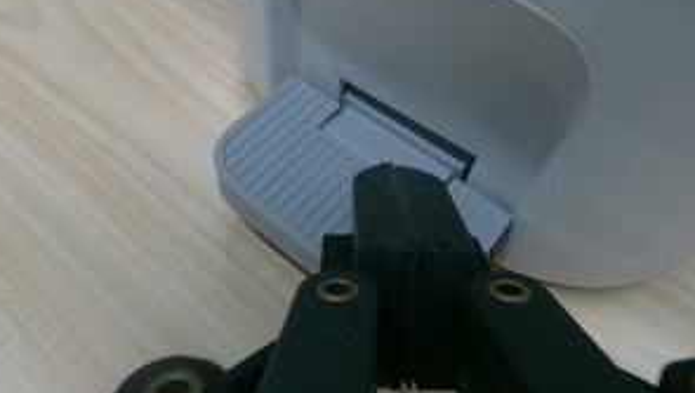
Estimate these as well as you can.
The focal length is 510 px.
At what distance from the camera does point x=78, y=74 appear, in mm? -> approx. 169 millimetres
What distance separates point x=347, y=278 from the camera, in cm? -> approx. 7.0 centimetres
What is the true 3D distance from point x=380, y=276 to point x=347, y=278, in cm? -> approx. 0.6 centimetres
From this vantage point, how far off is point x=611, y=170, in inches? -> approx. 3.8 inches
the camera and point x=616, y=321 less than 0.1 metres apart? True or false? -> false
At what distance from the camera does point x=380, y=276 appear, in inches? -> approx. 2.9 inches
